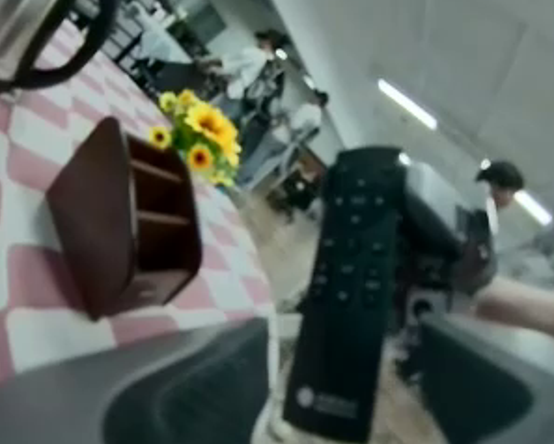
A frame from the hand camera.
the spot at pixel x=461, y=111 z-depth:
145.9 inches
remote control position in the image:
x=353, y=245
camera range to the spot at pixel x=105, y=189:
9.6 inches
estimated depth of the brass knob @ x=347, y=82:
Can't see any brass knob
